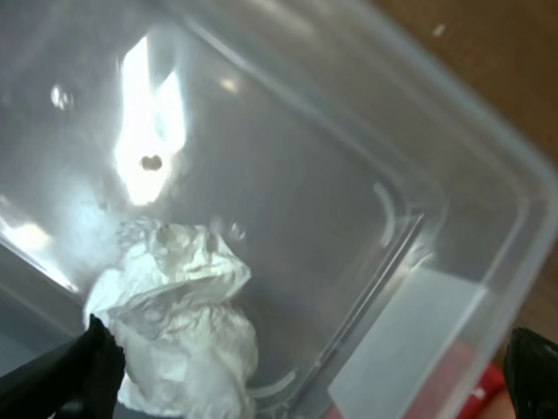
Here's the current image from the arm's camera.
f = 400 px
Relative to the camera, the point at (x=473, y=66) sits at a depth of 26.4 cm.
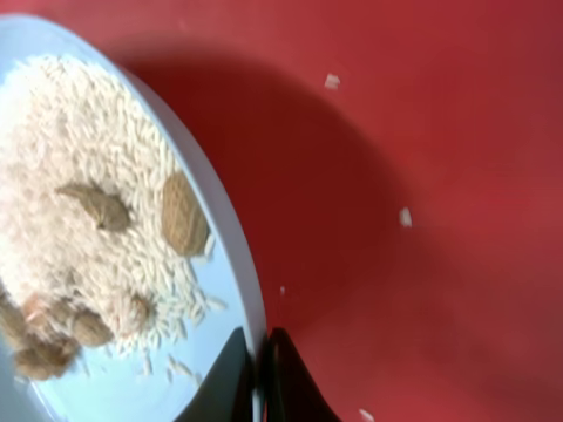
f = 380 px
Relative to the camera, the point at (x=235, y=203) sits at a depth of 14.7 cm.
